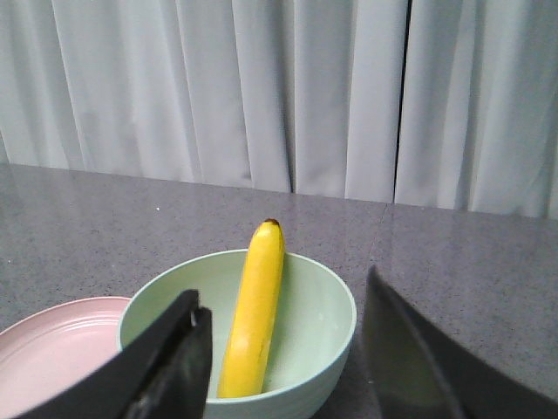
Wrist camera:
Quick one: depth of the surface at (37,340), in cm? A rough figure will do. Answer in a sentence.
The range from the camera to the surface at (37,340) is 47 cm.
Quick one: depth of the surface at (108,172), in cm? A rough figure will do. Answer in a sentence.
The range from the camera to the surface at (108,172) is 101 cm.
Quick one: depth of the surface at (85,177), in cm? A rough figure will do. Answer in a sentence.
The range from the camera to the surface at (85,177) is 99 cm.
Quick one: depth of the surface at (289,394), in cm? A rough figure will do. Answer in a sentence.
The range from the camera to the surface at (289,394) is 28 cm.
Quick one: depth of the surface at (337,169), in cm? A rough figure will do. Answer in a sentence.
The range from the camera to the surface at (337,169) is 82 cm.
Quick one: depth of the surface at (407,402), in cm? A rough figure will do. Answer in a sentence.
The range from the camera to the surface at (407,402) is 8 cm.
